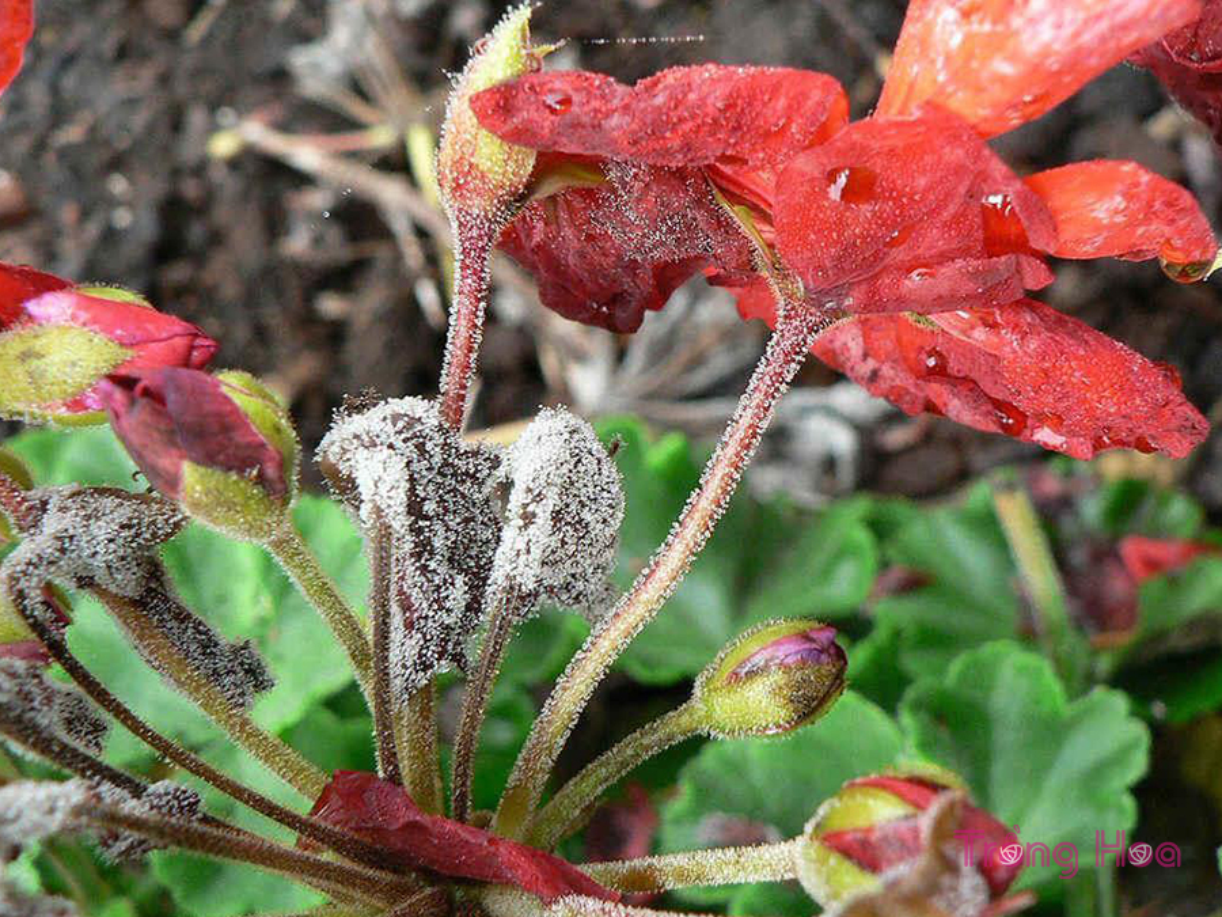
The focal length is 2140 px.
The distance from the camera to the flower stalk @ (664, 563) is 11.2 centimetres.
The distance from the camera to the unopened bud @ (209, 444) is 10.1 centimetres.
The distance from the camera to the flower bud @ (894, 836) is 9.8 centimetres.
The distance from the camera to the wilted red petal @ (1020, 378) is 10.6 centimetres.
